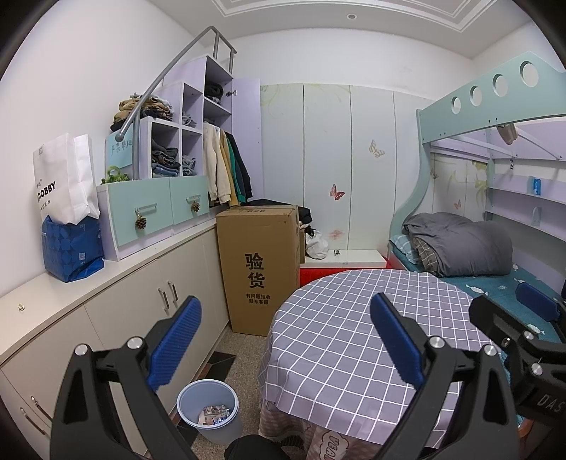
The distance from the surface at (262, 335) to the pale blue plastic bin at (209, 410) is 0.713 m.
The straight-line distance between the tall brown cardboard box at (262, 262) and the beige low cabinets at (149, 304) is 0.682 m.
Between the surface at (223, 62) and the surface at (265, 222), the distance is 1.729 m.
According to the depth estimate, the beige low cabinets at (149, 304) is 0.684 m from the camera.
